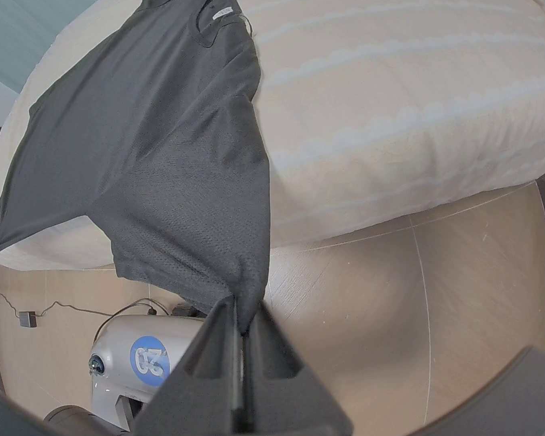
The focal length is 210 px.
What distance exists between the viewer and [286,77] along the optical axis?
164 millimetres

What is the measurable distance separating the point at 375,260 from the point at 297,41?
486 mm

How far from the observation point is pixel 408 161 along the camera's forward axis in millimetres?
164

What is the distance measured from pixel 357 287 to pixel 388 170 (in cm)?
40.5

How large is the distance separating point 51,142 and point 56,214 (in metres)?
0.170

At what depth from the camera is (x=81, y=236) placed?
0.215 meters

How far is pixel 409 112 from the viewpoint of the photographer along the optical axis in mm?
145

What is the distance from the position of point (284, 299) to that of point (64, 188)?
513 mm

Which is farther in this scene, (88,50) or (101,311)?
(101,311)

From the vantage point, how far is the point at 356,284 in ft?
1.636

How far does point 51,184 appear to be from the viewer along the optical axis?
0.657 feet

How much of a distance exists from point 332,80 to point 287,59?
0.167 ft

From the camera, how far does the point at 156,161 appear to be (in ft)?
0.493

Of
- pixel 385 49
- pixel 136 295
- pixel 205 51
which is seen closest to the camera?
pixel 385 49

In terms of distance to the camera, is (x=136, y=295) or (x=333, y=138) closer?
(x=333, y=138)

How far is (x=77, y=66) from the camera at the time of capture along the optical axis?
266 mm

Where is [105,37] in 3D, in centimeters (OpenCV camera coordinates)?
(-39.0, -43.3, 28.2)

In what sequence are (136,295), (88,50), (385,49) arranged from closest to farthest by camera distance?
1. (385,49)
2. (88,50)
3. (136,295)

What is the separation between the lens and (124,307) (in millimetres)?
603

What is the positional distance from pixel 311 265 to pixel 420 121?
0.422 m

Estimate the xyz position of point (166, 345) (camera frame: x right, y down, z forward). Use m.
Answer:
(-0.176, 0.231, 0.310)

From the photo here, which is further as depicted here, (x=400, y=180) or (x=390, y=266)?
(x=390, y=266)

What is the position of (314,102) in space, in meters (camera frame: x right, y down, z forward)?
(0.038, -0.093, 0.156)
